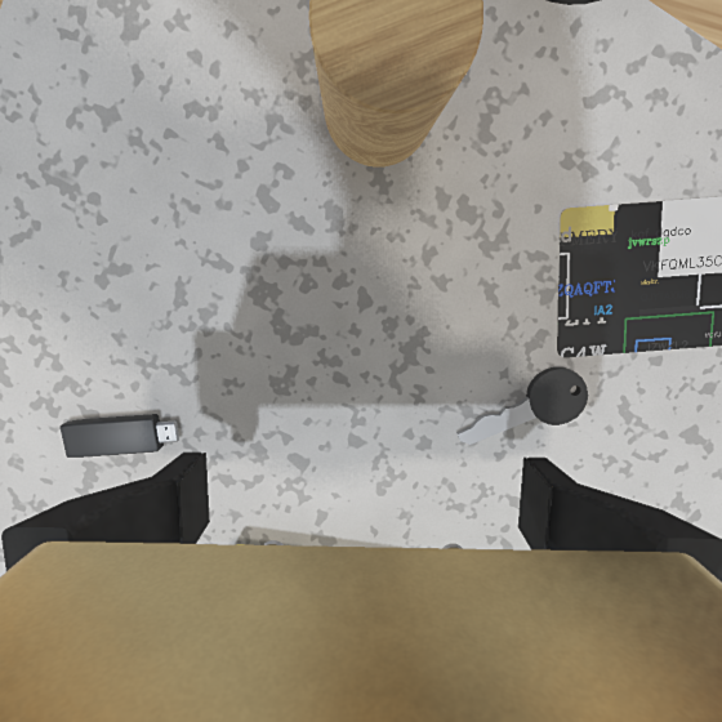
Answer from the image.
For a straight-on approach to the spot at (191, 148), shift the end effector 59 mm to the left and 107 mm up.
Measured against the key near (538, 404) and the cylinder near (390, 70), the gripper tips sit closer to the key.
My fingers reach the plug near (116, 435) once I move 92 mm to the left, 7 mm up and 30 mm forward.
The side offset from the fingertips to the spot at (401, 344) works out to 14 mm to the right.
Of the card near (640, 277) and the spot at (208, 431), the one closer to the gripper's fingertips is the spot at (208, 431).
